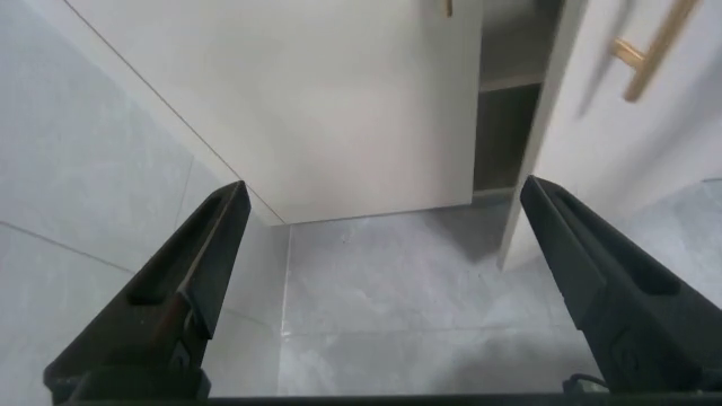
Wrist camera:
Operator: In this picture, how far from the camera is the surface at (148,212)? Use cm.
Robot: Around 49.4 cm
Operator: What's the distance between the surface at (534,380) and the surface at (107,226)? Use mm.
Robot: Around 730 mm
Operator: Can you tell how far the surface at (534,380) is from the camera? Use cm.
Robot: Around 67.6 cm
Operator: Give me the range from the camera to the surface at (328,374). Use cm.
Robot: Around 75.8 cm
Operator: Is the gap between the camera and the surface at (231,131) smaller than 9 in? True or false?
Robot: False
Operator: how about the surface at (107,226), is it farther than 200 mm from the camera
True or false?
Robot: True
